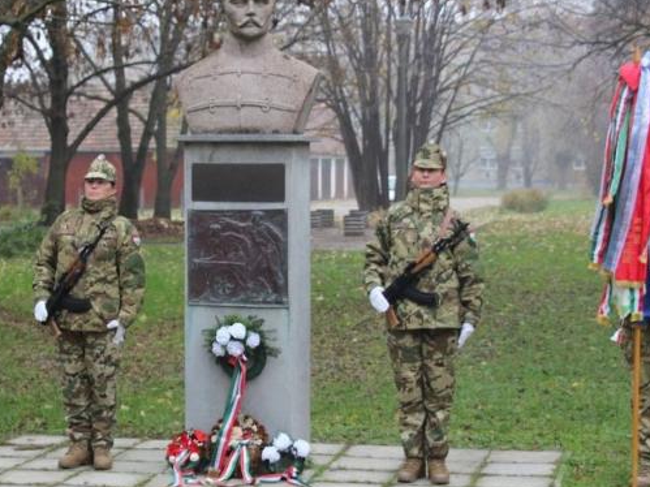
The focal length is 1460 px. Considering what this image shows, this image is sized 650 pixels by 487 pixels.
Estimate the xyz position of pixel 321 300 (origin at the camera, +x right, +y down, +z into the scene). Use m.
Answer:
(-0.05, 0.77, 19.99)

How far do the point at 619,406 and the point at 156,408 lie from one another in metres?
3.60

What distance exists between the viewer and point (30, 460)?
937cm

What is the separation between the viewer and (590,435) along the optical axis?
10.2 metres

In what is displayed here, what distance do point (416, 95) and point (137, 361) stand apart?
89.0ft

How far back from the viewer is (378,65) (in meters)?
40.0

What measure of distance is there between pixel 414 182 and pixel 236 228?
1108 mm

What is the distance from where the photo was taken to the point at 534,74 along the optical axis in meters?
39.3

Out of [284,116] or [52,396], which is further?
[52,396]

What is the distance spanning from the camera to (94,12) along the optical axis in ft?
62.4

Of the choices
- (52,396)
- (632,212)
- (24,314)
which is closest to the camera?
(632,212)

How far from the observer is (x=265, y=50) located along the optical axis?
900cm

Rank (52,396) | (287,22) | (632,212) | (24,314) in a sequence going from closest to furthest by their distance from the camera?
(632,212), (52,396), (24,314), (287,22)

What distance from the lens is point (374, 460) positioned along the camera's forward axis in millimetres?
9368

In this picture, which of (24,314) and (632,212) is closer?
(632,212)

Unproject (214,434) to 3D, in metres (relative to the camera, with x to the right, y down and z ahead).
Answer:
(-0.67, 1.15, 8.84)

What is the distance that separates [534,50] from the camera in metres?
41.4

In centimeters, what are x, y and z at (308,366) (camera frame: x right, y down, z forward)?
(-11, 77, 920)

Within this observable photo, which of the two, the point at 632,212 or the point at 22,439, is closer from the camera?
the point at 632,212

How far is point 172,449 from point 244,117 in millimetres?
2053

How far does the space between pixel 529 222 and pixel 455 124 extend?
4.68 m

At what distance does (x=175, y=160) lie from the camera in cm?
4191

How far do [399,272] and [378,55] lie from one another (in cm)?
3209
